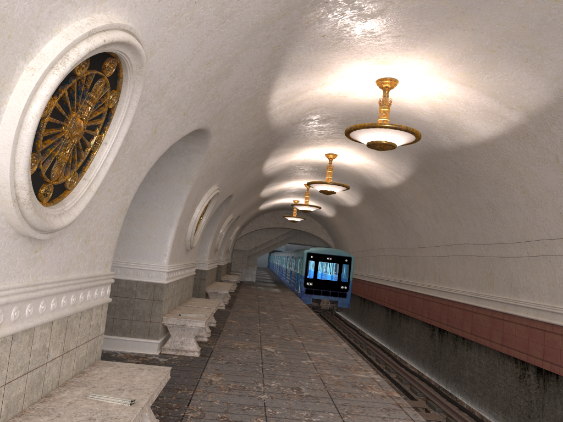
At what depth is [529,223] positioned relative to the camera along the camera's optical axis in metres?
7.44

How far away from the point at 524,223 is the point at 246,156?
15.4 ft

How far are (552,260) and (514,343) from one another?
67.7 inches

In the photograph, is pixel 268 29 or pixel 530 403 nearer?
pixel 268 29

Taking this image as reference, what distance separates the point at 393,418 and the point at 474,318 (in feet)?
17.2

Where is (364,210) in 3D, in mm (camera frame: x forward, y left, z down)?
(16037, -2722, -9)

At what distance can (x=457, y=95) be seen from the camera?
254 inches

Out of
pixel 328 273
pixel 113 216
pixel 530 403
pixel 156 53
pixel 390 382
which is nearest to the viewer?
pixel 156 53

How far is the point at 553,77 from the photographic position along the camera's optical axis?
5.12 meters

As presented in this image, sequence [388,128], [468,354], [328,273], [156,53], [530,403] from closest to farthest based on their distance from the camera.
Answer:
[156,53] < [388,128] < [530,403] < [468,354] < [328,273]

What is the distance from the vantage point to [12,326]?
8.18 ft

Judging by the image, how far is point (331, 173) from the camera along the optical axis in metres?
11.3

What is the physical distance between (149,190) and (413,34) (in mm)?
3903

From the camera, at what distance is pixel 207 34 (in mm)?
3517

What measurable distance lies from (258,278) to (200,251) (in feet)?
62.0

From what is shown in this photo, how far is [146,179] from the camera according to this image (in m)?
6.62

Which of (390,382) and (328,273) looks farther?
(328,273)

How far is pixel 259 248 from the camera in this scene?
1066 inches

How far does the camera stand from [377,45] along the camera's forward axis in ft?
17.9

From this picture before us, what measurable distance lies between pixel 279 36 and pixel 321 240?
23970mm

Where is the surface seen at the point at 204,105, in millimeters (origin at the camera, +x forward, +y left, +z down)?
(4736, 745, -1023)

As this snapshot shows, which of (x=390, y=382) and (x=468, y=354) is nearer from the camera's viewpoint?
(x=468, y=354)

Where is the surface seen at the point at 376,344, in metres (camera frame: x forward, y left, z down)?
(15.77, -3.07, 4.33)
